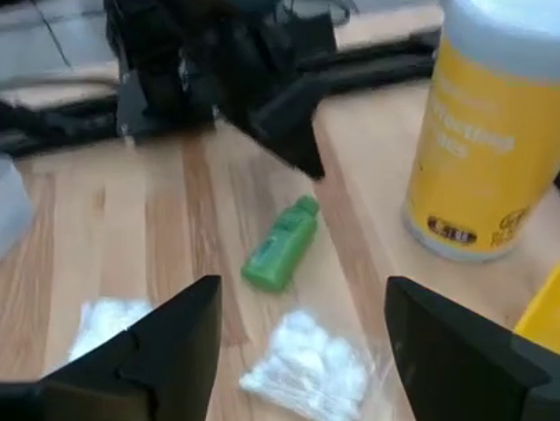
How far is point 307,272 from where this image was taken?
402 mm

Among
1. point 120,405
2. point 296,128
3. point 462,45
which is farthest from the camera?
point 296,128

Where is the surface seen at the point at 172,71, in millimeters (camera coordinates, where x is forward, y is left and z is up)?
(493, 119, 153)

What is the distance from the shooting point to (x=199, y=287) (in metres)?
0.098

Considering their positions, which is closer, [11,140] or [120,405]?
[120,405]

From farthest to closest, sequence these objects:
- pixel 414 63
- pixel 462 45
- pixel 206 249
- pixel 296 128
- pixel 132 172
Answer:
pixel 414 63 → pixel 132 172 → pixel 206 249 → pixel 296 128 → pixel 462 45

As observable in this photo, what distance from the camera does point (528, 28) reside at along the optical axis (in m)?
0.246

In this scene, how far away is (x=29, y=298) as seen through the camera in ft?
1.321

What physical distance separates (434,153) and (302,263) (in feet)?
0.482

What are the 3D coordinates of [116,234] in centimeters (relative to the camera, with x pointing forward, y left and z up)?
(44.4, 16.4, -2.4)

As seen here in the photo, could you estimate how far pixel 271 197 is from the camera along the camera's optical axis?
46.3 cm

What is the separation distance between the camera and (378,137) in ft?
1.669

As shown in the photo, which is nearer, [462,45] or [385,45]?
[462,45]

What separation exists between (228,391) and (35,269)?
0.757 ft

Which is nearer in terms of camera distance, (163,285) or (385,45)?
(163,285)

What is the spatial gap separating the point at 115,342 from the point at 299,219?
338 millimetres

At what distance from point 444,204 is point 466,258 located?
60mm

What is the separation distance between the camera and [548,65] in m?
0.251

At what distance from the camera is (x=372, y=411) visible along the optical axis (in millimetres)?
322

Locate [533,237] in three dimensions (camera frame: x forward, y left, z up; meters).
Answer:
(0.410, -0.227, -0.024)

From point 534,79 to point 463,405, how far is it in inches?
9.57

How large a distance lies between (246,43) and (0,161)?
27.2 cm

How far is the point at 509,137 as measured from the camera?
0.295m
